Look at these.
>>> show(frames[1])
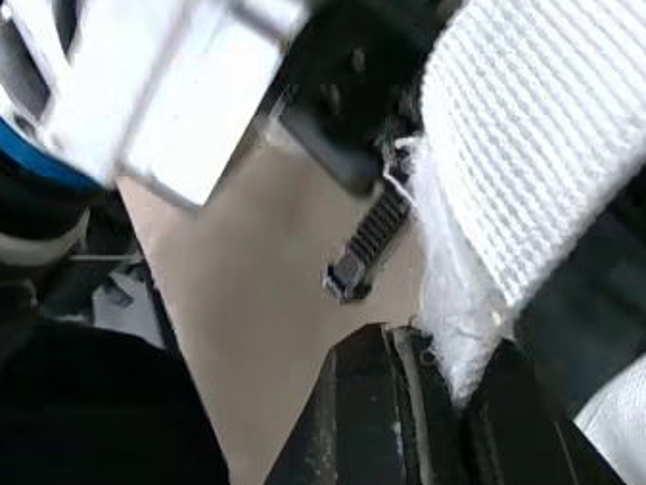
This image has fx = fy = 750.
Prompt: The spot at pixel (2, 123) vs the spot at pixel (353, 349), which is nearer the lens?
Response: spot at pixel (353, 349)

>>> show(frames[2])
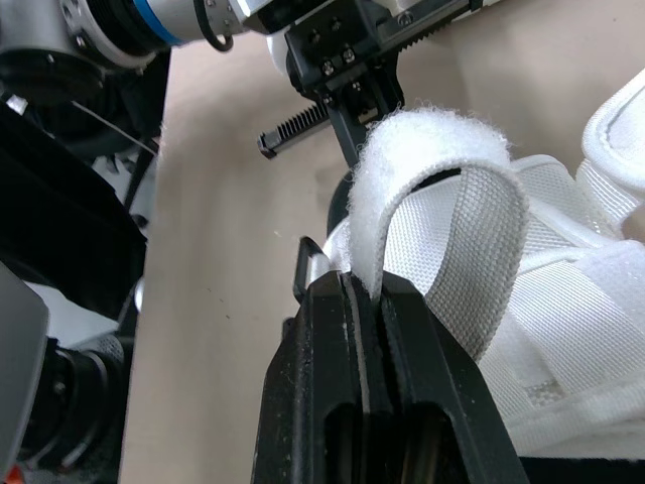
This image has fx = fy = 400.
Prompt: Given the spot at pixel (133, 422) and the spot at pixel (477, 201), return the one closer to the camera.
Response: spot at pixel (477, 201)

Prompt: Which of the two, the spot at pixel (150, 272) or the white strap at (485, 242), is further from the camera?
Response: spot at pixel (150, 272)

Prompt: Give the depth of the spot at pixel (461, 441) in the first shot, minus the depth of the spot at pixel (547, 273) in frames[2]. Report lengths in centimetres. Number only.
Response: -4.0

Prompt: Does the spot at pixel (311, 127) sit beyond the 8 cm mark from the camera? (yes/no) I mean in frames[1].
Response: Yes

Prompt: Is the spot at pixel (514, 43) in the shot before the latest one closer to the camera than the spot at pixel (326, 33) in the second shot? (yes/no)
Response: Yes

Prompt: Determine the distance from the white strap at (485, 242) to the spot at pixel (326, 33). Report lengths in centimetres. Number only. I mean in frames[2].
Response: 12.5

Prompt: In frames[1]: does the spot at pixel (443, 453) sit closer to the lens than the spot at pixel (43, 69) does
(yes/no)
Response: Yes

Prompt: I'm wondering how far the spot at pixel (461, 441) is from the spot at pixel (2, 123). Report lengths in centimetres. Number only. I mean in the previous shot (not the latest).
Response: 20.3

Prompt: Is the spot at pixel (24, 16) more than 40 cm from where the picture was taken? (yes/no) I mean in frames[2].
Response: No

